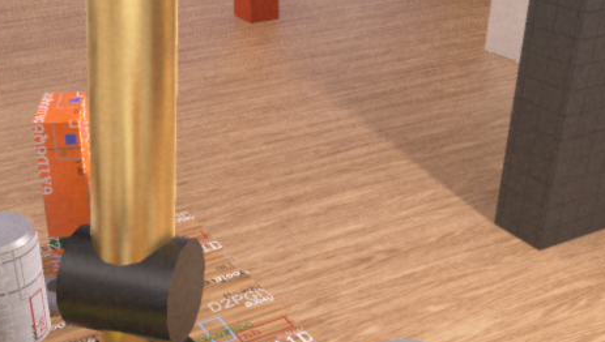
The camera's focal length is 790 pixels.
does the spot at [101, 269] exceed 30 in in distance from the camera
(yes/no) No
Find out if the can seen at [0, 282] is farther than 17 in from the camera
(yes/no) Yes
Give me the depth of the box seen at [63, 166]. 28.0 in
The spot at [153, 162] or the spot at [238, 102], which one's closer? The spot at [153, 162]
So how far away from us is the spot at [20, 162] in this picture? 96.2 in
